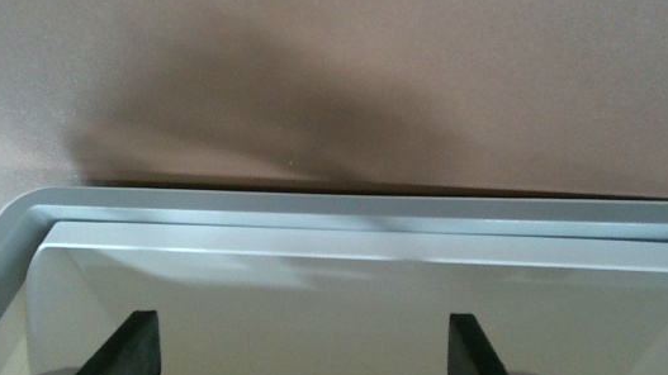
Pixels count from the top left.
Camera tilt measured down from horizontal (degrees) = 44
